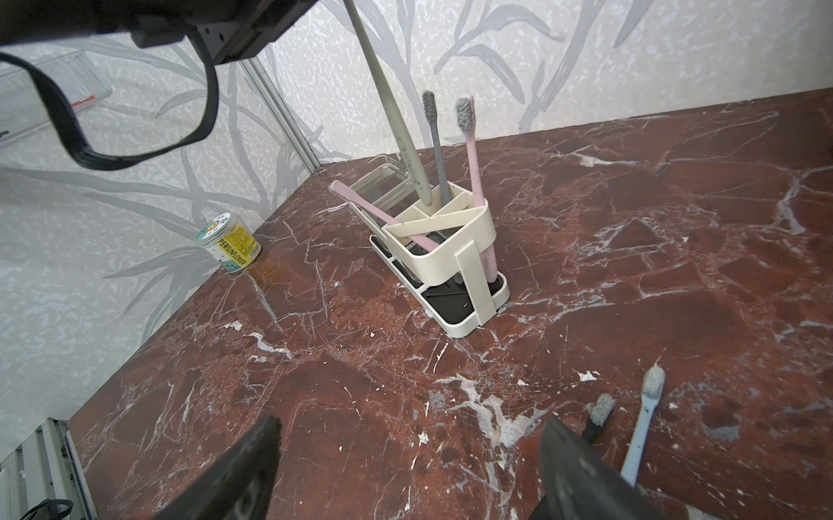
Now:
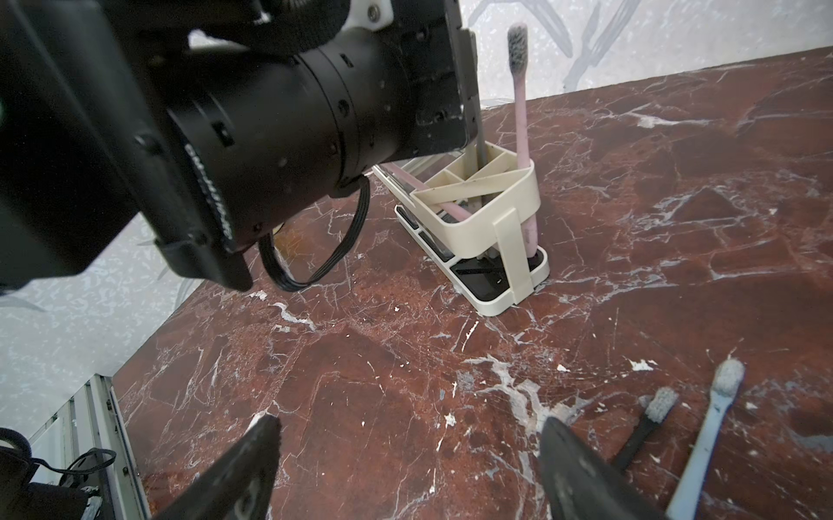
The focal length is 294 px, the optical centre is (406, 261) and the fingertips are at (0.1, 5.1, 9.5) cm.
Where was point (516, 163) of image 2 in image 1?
[472, 201]
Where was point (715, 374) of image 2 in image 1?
[643, 379]
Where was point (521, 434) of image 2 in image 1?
[487, 446]
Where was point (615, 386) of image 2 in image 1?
[566, 396]
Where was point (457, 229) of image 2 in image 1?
[423, 260]
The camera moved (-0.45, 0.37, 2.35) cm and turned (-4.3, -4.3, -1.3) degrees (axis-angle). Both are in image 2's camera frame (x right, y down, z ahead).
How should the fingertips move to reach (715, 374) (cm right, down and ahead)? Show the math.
Same point in image 1: (643, 379)
Lens distortion: small
With the camera's turn undone = (643, 379) rotated by (4.3, 4.3, 1.3) degrees = (671, 367)
Disparity in x = 671 - 715 = -44 px
Pixels from centre = 671 - 406 = 265 px
Depth = (focal length * move right - pixels from centre * move ahead) / disparity = (294 * (-0.45) - 265 * 2.35) / (-44) = (-132.3 - 622.75) / (-44) = -755.05 / (-44) = 17.2 cm
Right of the camera ~ 18.2 cm
Down from the camera ~ 6.2 cm
From the fingertips = (right, down, depth) - fingertips = (18.2, 6.2, 17.2) - (0.1, 5.1, 9.5) = (18.1, 1.1, 7.7) cm
Between the fingers? no
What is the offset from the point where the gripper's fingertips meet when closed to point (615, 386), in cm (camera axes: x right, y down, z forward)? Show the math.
Same point in image 1: (566, 396)
Lens distortion: small
With the camera's turn undone = (566, 396) rotated by (4.3, 4.3, 1.3) degrees = (587, 379)
Disparity in x = 587 - 615 = -28 px
Pixels from centre = 587 - 406 = 181 px
Depth = (focal length * move right - pixels from centre * move ahead) / disparity = (294 * (-0.45) - 181 * 2.35) / (-28) = (-132.3 - 425.35) / (-28) = -557.65 / (-28) = 19.9 cm
Right of the camera ~ 14.3 cm
Down from the camera ~ 7.9 cm
From the fingertips = (right, down, depth) - fingertips = (14.3, 7.9, 19.9) - (0.1, 5.1, 9.5) = (14.2, 2.8, 10.4) cm
Between the fingers? no
